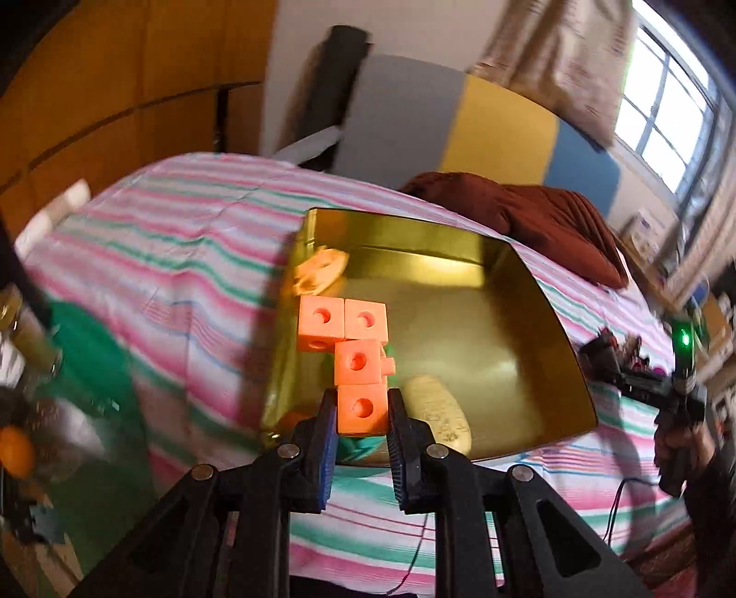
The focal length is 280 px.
What's the distance from my viewpoint to pixel (596, 257)? (Unit: cm) Digits only.
43.8
What's the distance from my viewpoint to pixel (463, 178)? (Unit: cm) Digits only.
45.2
What's the distance from my viewpoint to pixel (533, 332)? (Unit: cm) Digits only.
28.7
What's the distance from my viewpoint to pixel (191, 451)? (Unit: cm) Digits only.
16.3
What's the distance from my viewpoint to pixel (285, 251)? (Unit: cm) Digits only.
32.7
What's the distance from my viewpoint to pixel (148, 487)? (Unit: cm) Digits only.
13.6
